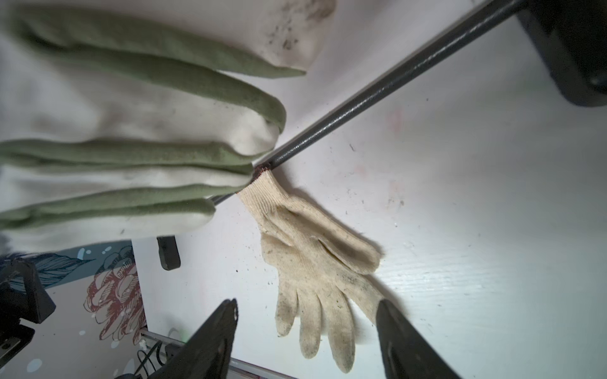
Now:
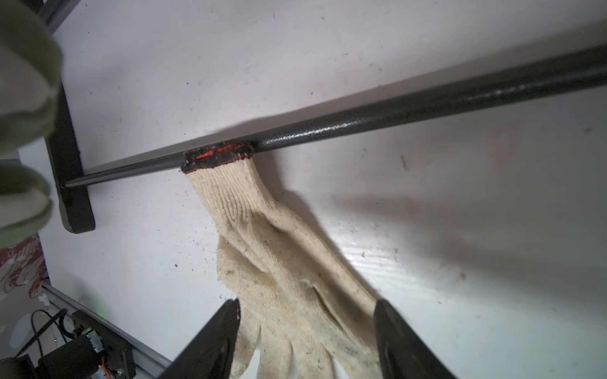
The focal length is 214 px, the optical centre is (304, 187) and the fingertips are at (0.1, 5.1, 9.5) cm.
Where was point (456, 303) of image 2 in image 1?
[404, 223]
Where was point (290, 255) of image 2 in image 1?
[302, 225]
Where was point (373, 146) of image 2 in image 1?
[334, 144]
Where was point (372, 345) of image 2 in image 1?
[364, 268]
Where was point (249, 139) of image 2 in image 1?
[268, 161]
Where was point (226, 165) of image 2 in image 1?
[257, 179]
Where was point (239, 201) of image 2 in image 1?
[268, 201]
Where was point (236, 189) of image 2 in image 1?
[265, 193]
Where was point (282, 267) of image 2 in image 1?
[298, 231]
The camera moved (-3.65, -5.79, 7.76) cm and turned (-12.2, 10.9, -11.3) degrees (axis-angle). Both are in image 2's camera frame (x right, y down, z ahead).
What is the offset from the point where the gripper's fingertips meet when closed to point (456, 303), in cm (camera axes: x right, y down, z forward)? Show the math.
Same point in image 1: (404, 223)
Lens distortion: small
Without the rotation = (404, 223) rotated by (12.2, -10.9, 11.3) degrees = (353, 190)
Parallax in y = 190 - 303 = -113 px
Pixels from centre = 190 - 187 = 3 px
Depth = (focal length * move down - pixels from centre * move ahead) / parallax = (214 * (-5.79) - 3 * 7.76) / (-113) = (-1239.06 - 23.28) / (-113) = -1262.34 / (-113) = 11.2 cm
Right of the camera: about 8.0 cm
Down from the camera: about 5.7 cm
From the fingertips = (right, down, depth) - fingertips = (8.0, 5.7, 11.2) - (0.1, 5.1, 9.5) = (7.9, 0.6, 1.7) cm
If I closed now, would that point be between the fingertips? no
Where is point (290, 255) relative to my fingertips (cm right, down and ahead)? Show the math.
Same point in image 1: (302, 225)
Lens distortion: small
Without the rotation = (302, 225) rotated by (12.2, -10.9, 11.3) degrees = (258, 174)
Parallax in y = 174 - 255 = -81 px
Pixels from centre = 174 - 187 = -13 px
Depth = (focal length * move down - pixels from centre * move ahead) / parallax = (214 * (-5.79) - (-13) * 7.76) / (-81) = (-1239.06 - (-100.88)) / (-81) = -1138.18 / (-81) = 14.1 cm
Right of the camera: about -1.0 cm
Down from the camera: about 4.2 cm
From the fingertips = (right, down, depth) - fingertips = (-1.0, 4.2, 14.1) - (0.1, 5.1, 9.5) = (-1.1, -0.9, 4.6) cm
If I closed now, would that point be between the fingertips? no
